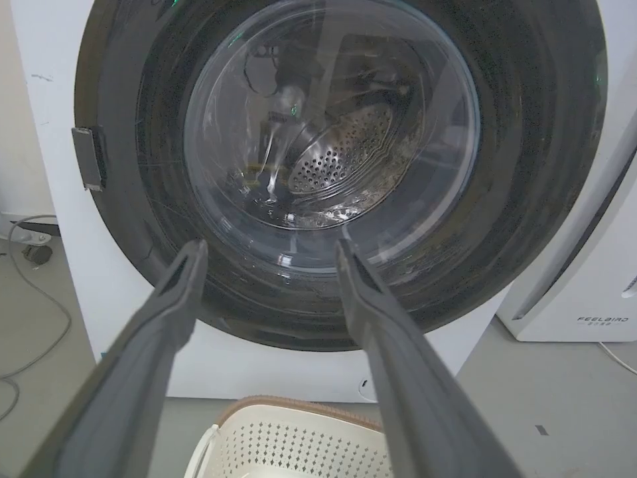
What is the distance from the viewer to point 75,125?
27.1 centimetres

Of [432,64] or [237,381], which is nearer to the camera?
[432,64]

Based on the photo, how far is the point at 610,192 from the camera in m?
0.652

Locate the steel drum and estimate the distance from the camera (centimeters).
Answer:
(346, 150), 40.1 centimeters

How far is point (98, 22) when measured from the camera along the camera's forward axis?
0.766 feet

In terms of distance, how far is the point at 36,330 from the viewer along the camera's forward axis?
620 millimetres

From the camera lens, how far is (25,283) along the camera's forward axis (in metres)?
0.723

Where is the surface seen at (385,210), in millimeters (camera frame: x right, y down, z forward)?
(84, -37, 433)

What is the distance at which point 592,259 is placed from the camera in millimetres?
703

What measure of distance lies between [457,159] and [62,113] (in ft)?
1.371

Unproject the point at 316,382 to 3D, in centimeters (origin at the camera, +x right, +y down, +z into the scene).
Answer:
(-0.6, 24.2, 55.5)

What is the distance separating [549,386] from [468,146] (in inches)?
26.59

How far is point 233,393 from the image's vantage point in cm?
54.5

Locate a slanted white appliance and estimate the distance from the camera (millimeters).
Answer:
(618, 232), 668 millimeters

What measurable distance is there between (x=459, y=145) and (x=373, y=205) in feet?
0.395

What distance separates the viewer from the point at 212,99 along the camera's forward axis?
0.319 m

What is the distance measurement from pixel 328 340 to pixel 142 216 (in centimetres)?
27.4

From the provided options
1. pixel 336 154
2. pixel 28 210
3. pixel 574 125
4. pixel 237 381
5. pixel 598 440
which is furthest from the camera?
pixel 28 210

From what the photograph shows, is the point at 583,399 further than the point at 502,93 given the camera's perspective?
Yes
